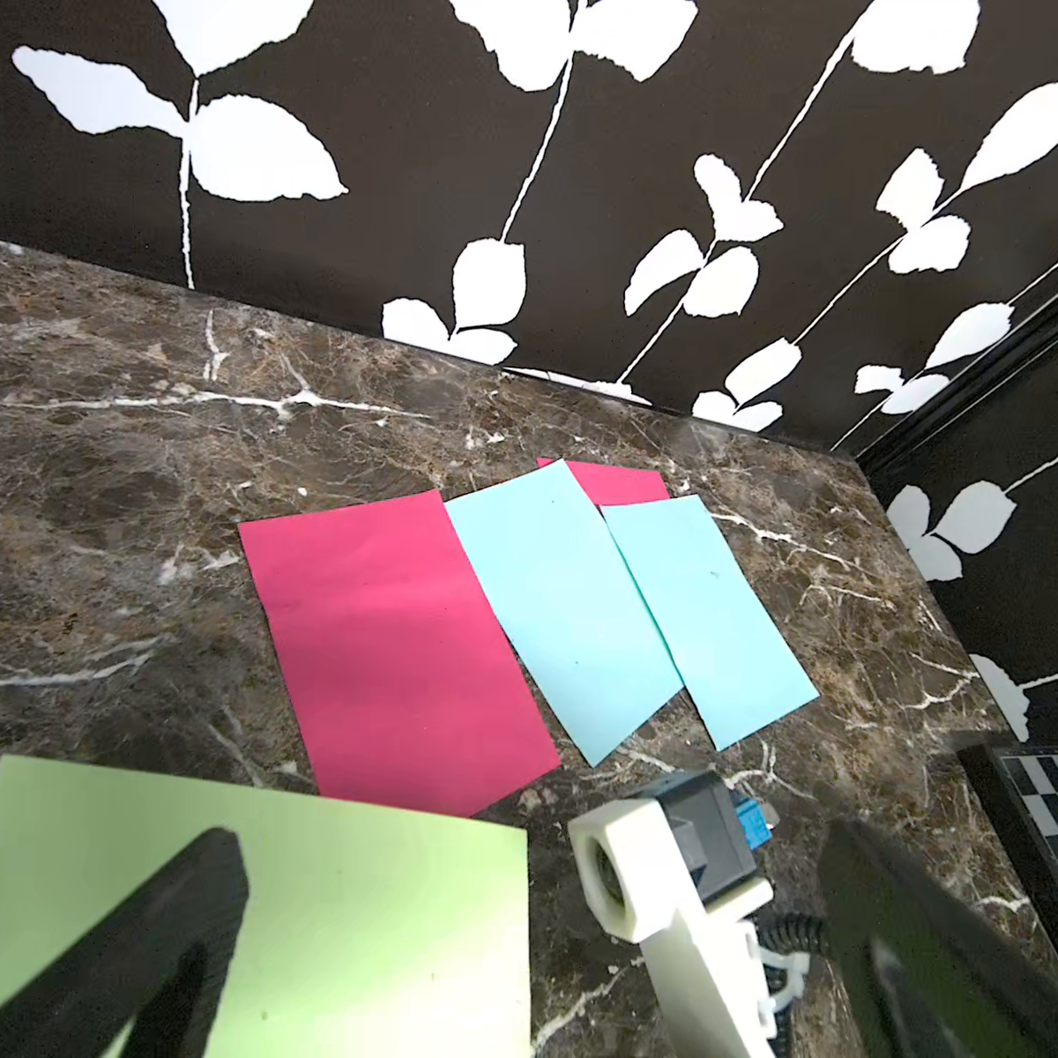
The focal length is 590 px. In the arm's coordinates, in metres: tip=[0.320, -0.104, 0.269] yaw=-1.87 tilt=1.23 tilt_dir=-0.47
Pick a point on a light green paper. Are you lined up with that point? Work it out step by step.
Light green paper: pixel (384, 931)
Where the gripper would land if it went straight down: (383, 931)
Error right in the picture ~ 0.000 m
Error up in the picture ~ 0.000 m
Picture right, in the arm's axes = (cos(yaw), sin(yaw)) = (cos(-1.87), sin(-1.87)) = (-0.295, -0.956)
Picture up, in the arm's axes = (-sin(yaw), cos(yaw)) = (0.956, -0.295)
Move = error right * picture right + error up * picture up = 0.000 * (-0.295, -0.956) + 0.000 * (0.956, -0.295) = (0.000, 0.000) m
Goal = tip + move = (0.320, -0.104) + (0.000, 0.000) = (0.320, -0.104) m
Length of the move = sqrt(0.000**2 + 0.000**2) = 0.000 m
Lined up (within 0.02 m)? 0.000 < 0.02, so yes
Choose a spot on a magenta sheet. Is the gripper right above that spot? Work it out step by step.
Magenta sheet: pixel (413, 703)
Where the gripper would land if it went straight down: (383, 931)
Error right in the picture ~ 0.044 m
Error up in the picture ~ 0.136 m
Picture right, in the arm's axes = (cos(yaw), sin(yaw)) = (cos(-1.87), sin(-1.87)) = (-0.295, -0.956)
Picture up, in the arm's axes = (-sin(yaw), cos(yaw)) = (0.956, -0.295)
Move = error right * picture right + error up * picture up = 0.044 * (-0.295, -0.956) + 0.136 * (0.956, -0.295) = (0.117, -0.082) m
Goal = tip + move = (0.320, -0.104) + (0.117, -0.082) = (0.437, -0.186) m
Length of the move = sqrt(0.117**2 + (-0.082)**2) = 0.143 m
Lined up (within 0.02 m)? 0.143 >= 0.02, so no
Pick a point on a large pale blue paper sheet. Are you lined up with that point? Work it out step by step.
Large pale blue paper sheet: pixel (561, 589)
Where the gripper would land if it went straight down: (383, 931)
Error right in the picture ~ 0.151 m
Error up in the picture ~ 0.244 m
Picture right, in the arm's axes = (cos(yaw), sin(yaw)) = (cos(-1.87), sin(-1.87)) = (-0.295, -0.956)
Picture up, in the arm's axes = (-sin(yaw), cos(yaw)) = (0.956, -0.295)
Move = error right * picture right + error up * picture up = 0.151 * (-0.295, -0.956) + 0.244 * (0.956, -0.295) = (0.189, -0.216) m
Goal = tip + move = (0.320, -0.104) + (0.189, -0.216) = (0.509, -0.320) m
Length of the move = sqrt(0.189**2 + (-0.216)**2) = 0.287 m
Lined up (within 0.02 m)? 0.287 >= 0.02, so no
